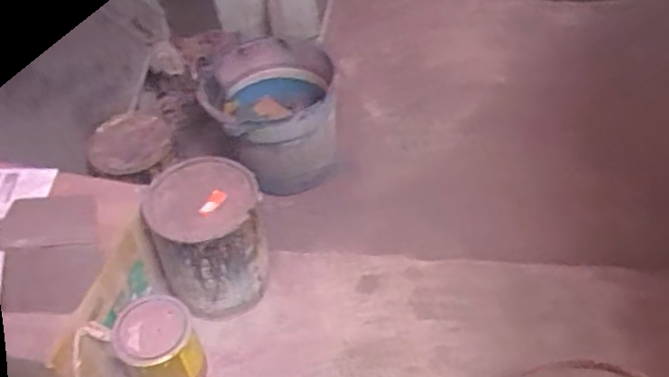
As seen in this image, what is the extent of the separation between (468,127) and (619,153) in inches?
13.06

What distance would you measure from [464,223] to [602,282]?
0.958ft

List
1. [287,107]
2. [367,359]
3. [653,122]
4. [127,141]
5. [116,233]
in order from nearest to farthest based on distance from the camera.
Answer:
[116,233] → [367,359] → [127,141] → [287,107] → [653,122]

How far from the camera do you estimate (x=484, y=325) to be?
94.7cm

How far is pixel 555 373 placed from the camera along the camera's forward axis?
0.870m

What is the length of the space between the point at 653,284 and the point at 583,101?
544 millimetres

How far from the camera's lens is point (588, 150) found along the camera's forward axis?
135.7cm

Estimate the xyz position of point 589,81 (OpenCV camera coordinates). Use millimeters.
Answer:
(569, -239, 1390)

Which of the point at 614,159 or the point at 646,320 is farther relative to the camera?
the point at 614,159

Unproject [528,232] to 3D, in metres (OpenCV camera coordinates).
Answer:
(0.384, 0.086, 1.230)

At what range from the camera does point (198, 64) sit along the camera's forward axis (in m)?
1.215

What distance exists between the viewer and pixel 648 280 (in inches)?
38.72

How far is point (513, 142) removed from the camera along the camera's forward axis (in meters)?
1.350

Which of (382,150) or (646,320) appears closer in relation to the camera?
(646,320)

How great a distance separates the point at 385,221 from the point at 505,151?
0.336 meters

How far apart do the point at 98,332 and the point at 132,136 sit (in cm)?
38.6

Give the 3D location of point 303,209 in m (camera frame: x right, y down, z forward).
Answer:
(-0.059, 0.040, 1.171)

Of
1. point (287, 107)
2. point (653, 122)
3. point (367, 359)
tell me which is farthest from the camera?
point (653, 122)

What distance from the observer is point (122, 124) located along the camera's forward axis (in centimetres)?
106.0

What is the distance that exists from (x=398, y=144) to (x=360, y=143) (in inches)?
3.03

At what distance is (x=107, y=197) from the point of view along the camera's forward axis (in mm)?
861

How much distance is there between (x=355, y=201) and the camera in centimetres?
119.7
